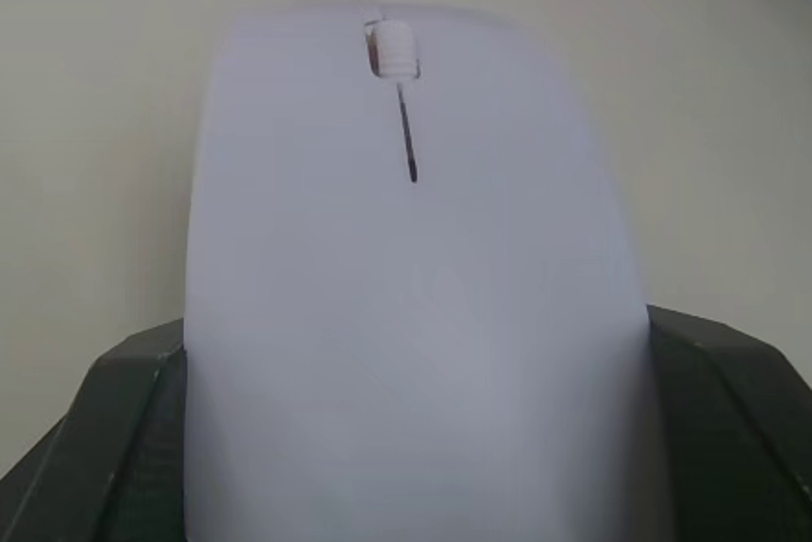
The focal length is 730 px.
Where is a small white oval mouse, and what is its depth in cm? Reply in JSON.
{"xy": [428, 517], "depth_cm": 7.4}
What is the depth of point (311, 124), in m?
0.10
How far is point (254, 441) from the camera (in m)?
0.08
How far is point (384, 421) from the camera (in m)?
0.08
